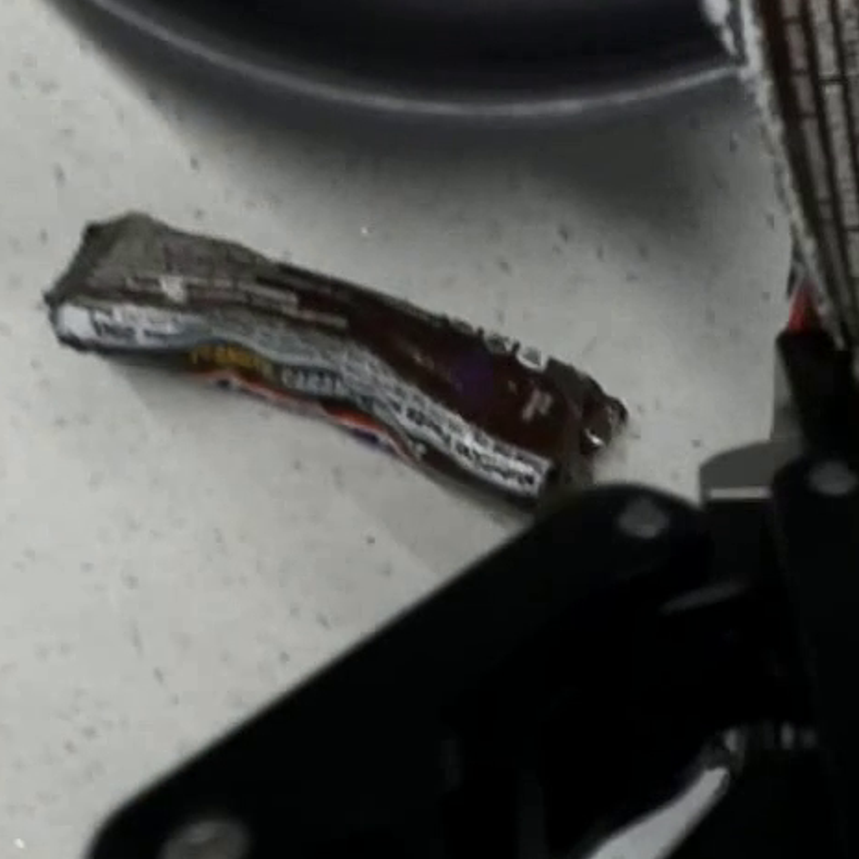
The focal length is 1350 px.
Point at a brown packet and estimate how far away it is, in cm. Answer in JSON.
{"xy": [459, 399], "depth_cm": 28.8}
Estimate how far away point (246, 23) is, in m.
0.26
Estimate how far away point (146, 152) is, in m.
0.31
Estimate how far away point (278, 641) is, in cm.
33.2
